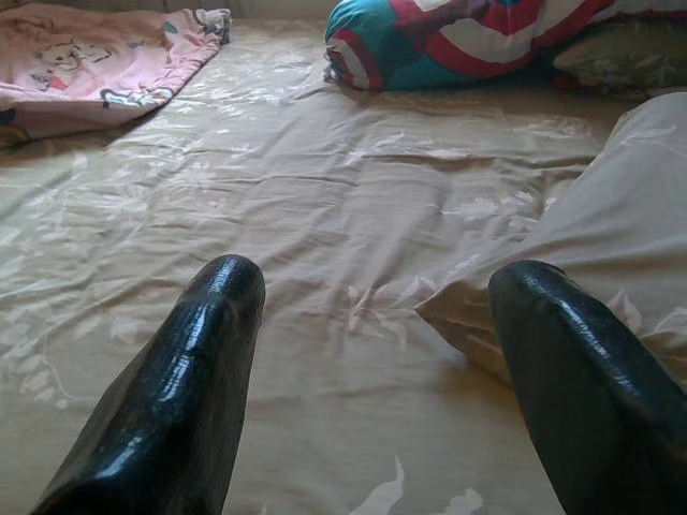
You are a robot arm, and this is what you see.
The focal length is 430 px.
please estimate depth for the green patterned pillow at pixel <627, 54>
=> 796 mm.
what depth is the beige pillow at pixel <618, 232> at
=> 399 mm.
